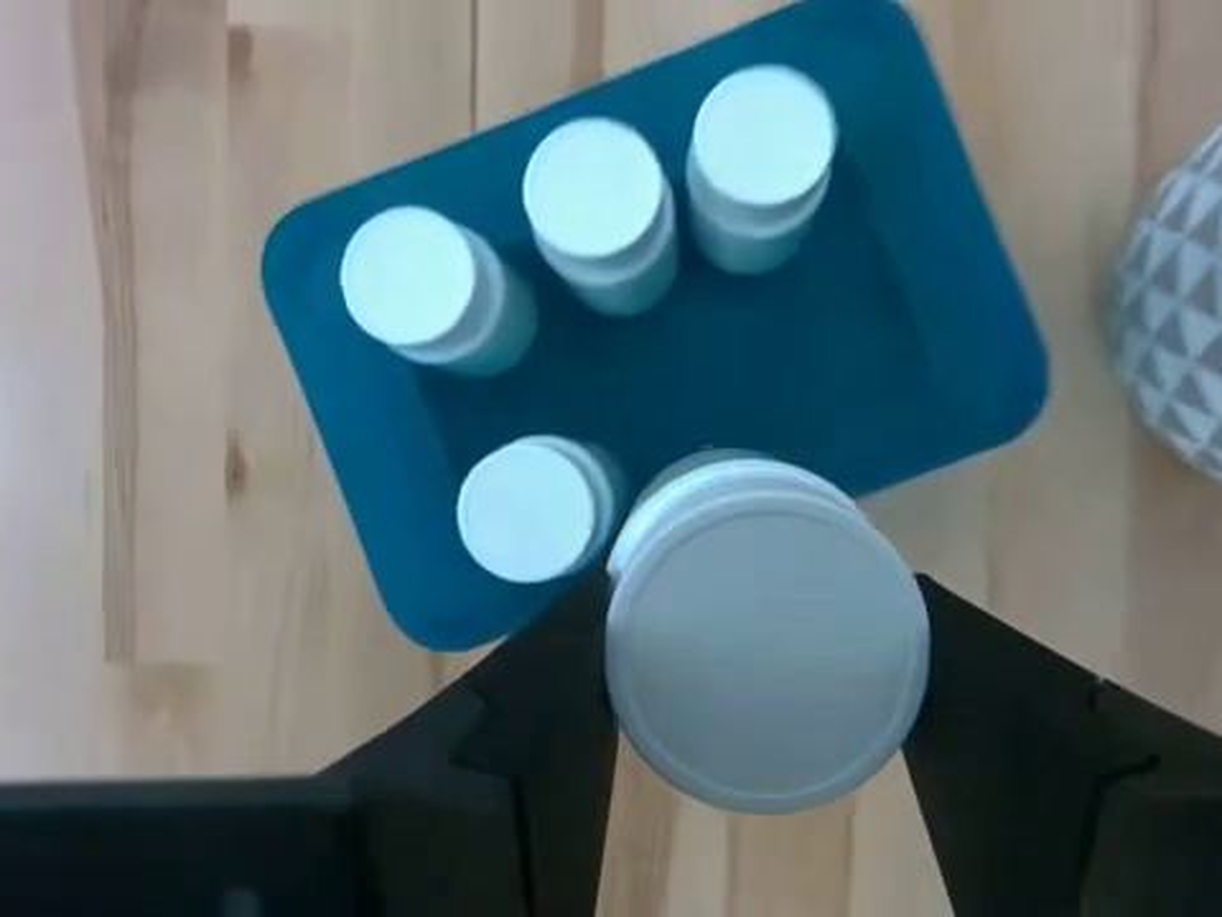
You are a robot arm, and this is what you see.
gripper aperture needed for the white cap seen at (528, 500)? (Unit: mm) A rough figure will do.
36 mm

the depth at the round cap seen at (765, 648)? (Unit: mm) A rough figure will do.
91 mm

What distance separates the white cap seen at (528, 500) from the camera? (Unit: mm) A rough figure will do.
211 mm

